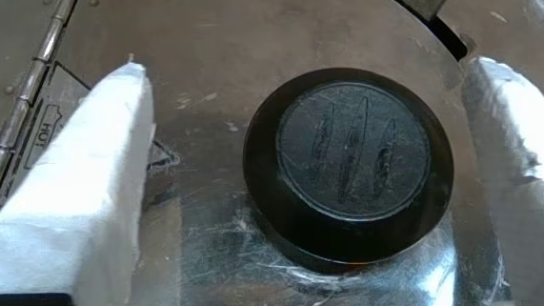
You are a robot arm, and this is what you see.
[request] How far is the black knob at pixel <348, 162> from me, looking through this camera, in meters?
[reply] Estimated at 0.121 m.
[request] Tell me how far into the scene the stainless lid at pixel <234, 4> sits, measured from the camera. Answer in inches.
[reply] Somewhere near 6.6 in.
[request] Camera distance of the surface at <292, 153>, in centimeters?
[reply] 12.4 cm from the camera.
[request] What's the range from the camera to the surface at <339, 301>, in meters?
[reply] Close to 0.132 m.
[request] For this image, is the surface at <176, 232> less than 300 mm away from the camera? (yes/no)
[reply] Yes.
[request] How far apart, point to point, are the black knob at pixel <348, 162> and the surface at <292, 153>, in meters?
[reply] Straight line: 0.011 m.
